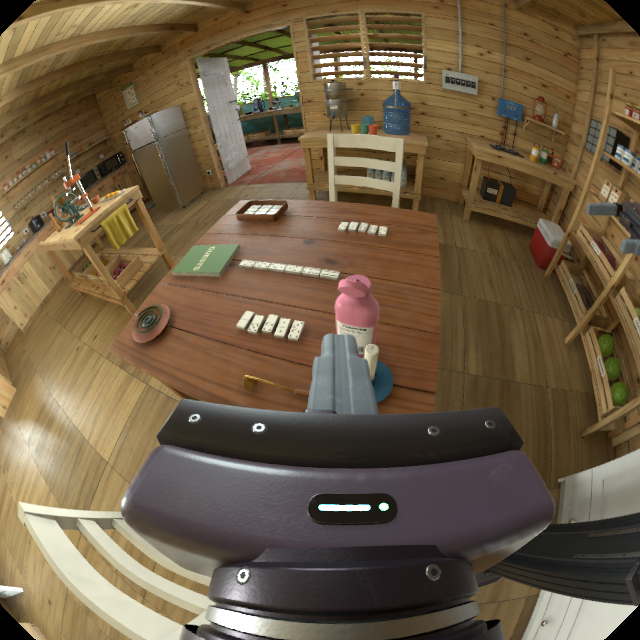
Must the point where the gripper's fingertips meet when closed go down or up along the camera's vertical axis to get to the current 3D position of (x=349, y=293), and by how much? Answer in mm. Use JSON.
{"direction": "up", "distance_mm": 55}

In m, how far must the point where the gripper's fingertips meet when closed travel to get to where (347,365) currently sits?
0.04

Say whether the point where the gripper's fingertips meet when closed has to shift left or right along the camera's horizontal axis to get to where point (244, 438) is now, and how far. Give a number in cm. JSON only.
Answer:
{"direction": "left", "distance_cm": 3.2}

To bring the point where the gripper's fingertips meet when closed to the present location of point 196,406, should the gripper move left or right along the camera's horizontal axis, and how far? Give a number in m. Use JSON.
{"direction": "left", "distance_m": 0.051}

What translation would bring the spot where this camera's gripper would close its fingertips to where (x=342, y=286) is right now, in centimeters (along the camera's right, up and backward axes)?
(1.8, 6.3, -18.1)

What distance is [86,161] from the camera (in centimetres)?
249.8

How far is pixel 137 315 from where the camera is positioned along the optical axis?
0.64m

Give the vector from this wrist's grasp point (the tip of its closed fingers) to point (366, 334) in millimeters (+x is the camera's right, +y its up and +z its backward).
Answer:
(70, -8, -287)

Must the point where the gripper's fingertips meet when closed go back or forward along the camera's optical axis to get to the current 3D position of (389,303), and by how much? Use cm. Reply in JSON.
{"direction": "forward", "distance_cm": 45.0}

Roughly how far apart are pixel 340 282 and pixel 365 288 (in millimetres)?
35

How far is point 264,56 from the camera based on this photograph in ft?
11.85

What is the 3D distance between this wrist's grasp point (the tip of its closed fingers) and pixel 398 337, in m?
0.42

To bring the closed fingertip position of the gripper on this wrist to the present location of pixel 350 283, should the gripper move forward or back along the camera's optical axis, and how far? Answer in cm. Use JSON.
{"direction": "forward", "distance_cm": 17.5}

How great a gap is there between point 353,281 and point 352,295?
0.04 m

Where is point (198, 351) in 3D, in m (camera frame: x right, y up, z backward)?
(-0.294, -0.076, -0.575)

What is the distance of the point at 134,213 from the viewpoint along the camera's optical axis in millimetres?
3463

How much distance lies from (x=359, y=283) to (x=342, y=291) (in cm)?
3.3

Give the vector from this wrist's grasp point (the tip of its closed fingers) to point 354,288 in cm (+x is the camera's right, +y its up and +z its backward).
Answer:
(3.4, 5.9, -17.4)

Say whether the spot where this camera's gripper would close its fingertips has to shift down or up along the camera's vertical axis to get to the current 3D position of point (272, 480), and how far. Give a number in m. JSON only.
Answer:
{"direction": "down", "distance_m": 0.019}

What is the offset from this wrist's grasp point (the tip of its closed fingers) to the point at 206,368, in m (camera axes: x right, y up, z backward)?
(-0.271, -0.093, -0.381)
